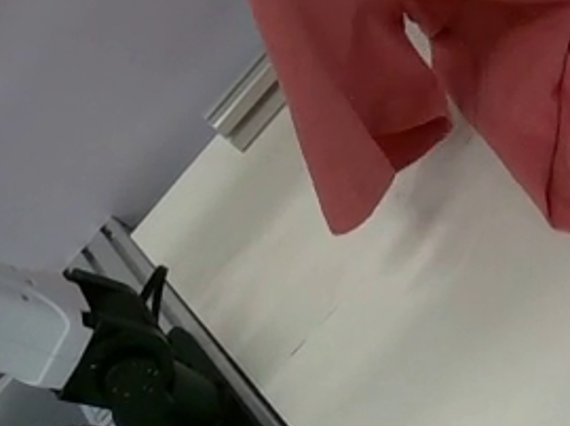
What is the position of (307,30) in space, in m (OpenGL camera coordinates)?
(0.014, 0.106, -0.506)

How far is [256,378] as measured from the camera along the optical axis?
2.019ft

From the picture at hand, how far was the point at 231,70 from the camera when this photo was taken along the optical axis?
85.2 centimetres

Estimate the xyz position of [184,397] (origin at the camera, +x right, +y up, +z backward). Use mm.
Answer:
(-69, -128, -567)

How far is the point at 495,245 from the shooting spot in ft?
1.800

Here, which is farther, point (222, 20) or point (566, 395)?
point (222, 20)

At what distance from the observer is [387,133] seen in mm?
573

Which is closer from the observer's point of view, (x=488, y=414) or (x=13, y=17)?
(x=488, y=414)

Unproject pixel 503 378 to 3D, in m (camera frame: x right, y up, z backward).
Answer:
(0.132, -0.100, -0.486)

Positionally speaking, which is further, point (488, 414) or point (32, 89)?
point (32, 89)

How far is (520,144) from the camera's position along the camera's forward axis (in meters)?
0.555

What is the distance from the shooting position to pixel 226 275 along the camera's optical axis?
0.706m

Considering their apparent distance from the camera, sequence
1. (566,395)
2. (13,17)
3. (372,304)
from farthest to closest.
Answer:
1. (13,17)
2. (372,304)
3. (566,395)

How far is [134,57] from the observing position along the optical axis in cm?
80.7

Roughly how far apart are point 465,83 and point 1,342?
37.3cm

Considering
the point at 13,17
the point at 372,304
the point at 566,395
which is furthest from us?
the point at 13,17

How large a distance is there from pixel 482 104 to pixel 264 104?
0.806ft

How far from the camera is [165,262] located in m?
0.770

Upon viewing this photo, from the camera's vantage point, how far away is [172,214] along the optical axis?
0.807m

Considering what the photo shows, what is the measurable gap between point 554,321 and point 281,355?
211 millimetres

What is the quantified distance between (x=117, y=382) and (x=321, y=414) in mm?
139

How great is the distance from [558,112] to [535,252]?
0.322ft

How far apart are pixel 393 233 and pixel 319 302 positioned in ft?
0.249
